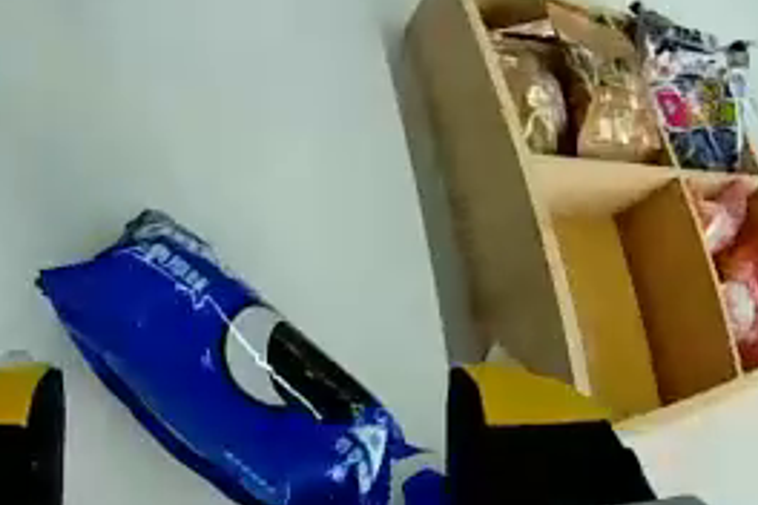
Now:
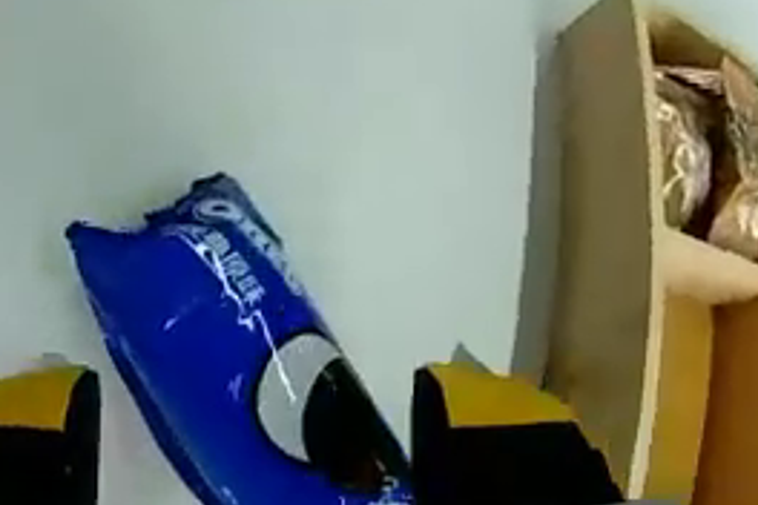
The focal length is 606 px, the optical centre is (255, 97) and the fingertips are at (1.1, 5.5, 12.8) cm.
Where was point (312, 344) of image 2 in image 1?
[257, 313]
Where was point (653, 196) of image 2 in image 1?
[514, 134]
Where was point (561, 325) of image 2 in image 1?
[473, 260]
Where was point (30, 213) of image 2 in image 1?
out of view
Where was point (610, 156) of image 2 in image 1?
[469, 111]
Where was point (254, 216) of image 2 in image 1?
[182, 231]
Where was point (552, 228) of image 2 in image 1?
[438, 181]
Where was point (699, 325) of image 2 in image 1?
[602, 234]
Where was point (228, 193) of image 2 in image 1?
[157, 220]
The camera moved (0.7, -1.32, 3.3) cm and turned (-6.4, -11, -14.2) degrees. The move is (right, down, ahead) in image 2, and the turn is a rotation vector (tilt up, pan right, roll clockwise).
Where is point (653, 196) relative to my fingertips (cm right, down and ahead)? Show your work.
Match in image 1: (514, 134)
Lens distortion: too large to triangulate
Estimated depth ≈ 15.3 cm
Right of the camera ≈ 12.0 cm
Down from the camera ≈ 3.0 cm
Offset = (right, down, depth) - fingertips = (12.0, 3.0, 15.3) - (1.1, 5.5, 12.8) = (10.9, -2.5, 2.5) cm
Is that point where the fingertips would close? no
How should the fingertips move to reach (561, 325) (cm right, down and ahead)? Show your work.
Match in image 1: (473, 260)
Lens distortion: too large to triangulate
Estimated depth ≈ 17.0 cm
Right of the camera ≈ 10.0 cm
Down from the camera ≈ 7.5 cm
Offset = (right, down, depth) - fingertips = (10.0, 7.5, 17.0) - (1.1, 5.5, 12.8) = (8.9, 2.0, 4.2) cm
Is that point where the fingertips would close? no
